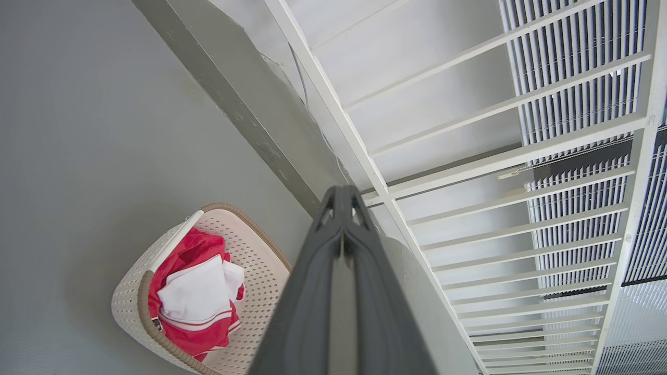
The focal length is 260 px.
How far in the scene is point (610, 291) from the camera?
1.092 metres

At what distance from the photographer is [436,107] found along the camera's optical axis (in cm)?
98.8

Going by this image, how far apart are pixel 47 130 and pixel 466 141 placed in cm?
117.4

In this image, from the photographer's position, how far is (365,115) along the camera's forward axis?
3.443 ft

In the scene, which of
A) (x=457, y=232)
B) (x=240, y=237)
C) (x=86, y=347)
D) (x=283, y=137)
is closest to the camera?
(x=86, y=347)

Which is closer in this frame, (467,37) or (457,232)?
(467,37)

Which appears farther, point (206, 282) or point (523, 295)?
point (523, 295)

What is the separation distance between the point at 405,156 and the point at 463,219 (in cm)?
38.1

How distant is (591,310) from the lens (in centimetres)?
120.1

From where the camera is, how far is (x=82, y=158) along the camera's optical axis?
1.308ft

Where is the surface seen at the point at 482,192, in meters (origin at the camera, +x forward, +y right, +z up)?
(1.079, 0.642, -0.059)

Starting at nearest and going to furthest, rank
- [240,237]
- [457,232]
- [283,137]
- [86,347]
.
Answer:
1. [86,347]
2. [240,237]
3. [283,137]
4. [457,232]

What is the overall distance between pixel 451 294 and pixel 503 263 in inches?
13.35

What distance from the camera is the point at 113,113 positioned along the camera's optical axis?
18.00 inches

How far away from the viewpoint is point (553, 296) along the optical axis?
1.237 meters

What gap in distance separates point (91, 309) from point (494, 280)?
4.801 feet

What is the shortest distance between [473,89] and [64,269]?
1.165m

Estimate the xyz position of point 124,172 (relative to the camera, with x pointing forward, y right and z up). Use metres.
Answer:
(0.448, -0.370, 0.012)

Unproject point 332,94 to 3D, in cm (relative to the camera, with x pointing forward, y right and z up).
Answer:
(76.8, 0.3, 25.5)

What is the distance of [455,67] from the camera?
0.882 meters

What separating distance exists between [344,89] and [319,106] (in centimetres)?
11.9

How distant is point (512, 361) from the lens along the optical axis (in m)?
1.555

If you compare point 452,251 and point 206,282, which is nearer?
point 206,282
